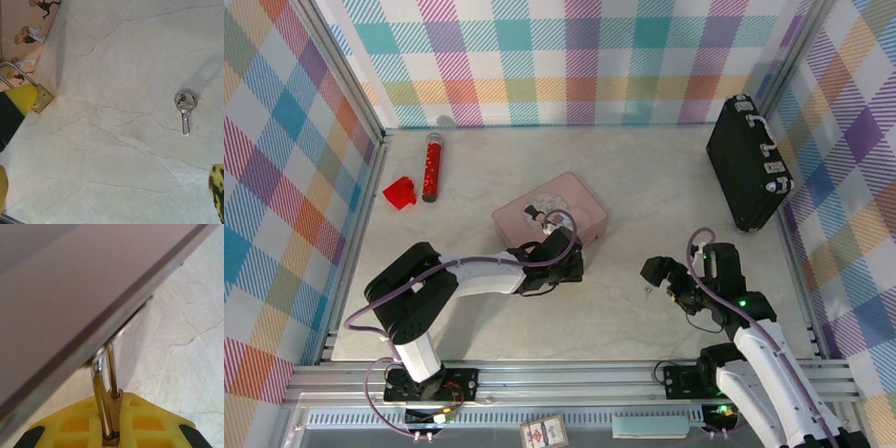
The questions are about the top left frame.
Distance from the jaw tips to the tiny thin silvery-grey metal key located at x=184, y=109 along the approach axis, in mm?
The approach-axis offset between the TCP and the tiny thin silvery-grey metal key located at x=184, y=109 is 71 millimetres.
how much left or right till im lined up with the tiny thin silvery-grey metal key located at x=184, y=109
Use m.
To line the gripper up with the tiny thin silvery-grey metal key located at x=184, y=109, it needs to move 0.059 metres right.
